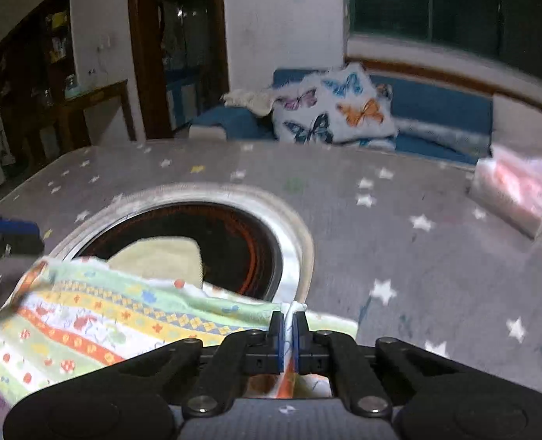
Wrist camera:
Give me the range from the camera to the spot at pixel x=421, y=307. Roughly is fine. Don't use digits. -> One hundred ninety-five millimetres.
Which is the more faraway one, the round black inset near x=244, y=247 or the spot at pixel x=215, y=313? -> The round black inset near x=244, y=247.
distance from camera to the patterned garment near x=103, y=322? Roughly is fine. Don't use digits. -> One hundred seventy-five millimetres.
